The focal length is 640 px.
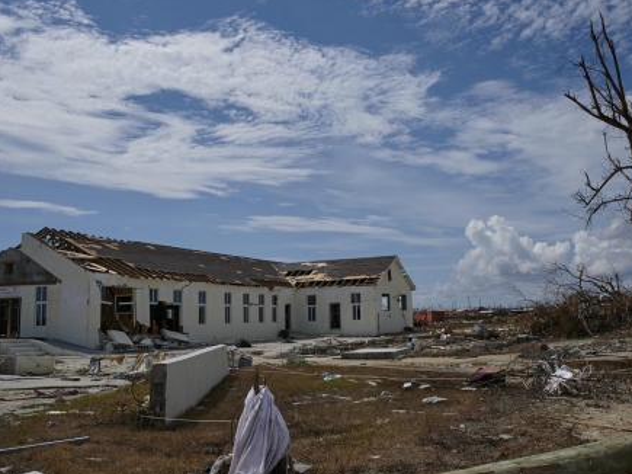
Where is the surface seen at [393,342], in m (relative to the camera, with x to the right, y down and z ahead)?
(3.71, 5.04, 30.80)

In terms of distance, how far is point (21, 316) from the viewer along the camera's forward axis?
28771mm

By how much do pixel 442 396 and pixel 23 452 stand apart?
264 inches

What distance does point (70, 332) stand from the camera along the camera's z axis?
27436 millimetres

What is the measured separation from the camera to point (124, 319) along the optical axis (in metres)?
29.3

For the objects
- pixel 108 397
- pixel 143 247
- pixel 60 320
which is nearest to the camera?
pixel 108 397

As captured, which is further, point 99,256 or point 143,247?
point 143,247

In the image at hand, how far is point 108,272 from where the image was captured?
27663 millimetres

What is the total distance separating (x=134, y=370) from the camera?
17394 millimetres

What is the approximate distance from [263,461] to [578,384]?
7185 millimetres

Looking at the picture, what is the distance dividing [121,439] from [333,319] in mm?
33490

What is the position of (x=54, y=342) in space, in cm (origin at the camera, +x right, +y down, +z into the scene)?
(-1030, 416, 2682)

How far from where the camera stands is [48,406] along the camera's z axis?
1175 cm

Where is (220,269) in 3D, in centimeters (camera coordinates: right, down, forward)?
(-547, 188, 3802)

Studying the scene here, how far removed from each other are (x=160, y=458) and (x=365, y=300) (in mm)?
33052

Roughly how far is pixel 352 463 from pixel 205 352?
7.10m

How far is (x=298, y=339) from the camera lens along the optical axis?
38.0m

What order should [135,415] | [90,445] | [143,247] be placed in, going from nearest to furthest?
[90,445] → [135,415] → [143,247]

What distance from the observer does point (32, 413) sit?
10828 millimetres

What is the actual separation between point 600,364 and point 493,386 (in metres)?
4.25

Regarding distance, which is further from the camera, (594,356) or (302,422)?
(594,356)

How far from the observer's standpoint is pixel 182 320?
3201cm

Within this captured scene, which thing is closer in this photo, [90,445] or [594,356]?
[90,445]
